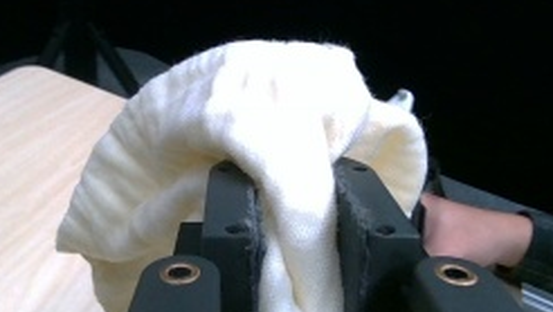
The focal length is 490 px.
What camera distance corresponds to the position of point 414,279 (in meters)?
0.073

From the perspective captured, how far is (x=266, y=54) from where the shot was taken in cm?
11.7

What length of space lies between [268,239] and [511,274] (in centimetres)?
40.0

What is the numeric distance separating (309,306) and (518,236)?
1.209 feet

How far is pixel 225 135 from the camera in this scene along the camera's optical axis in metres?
0.102

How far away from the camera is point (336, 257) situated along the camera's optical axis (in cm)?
9.0

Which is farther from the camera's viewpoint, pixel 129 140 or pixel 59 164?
pixel 59 164

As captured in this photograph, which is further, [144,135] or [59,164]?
[59,164]

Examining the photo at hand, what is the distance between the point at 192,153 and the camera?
11.9cm

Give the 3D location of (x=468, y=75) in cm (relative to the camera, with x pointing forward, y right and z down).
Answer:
(84.4, 32.2, -13.6)

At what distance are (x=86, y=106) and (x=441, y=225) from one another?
393 millimetres

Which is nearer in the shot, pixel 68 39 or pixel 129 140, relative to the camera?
pixel 129 140

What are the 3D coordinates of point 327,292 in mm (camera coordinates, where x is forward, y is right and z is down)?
(87, 9, 24)

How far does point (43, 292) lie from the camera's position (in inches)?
13.60

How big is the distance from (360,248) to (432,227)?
331mm

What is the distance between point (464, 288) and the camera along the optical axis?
69 millimetres

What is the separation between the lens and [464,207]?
0.408m

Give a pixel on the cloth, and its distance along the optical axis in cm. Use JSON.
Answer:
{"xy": [275, 133], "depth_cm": 10.0}
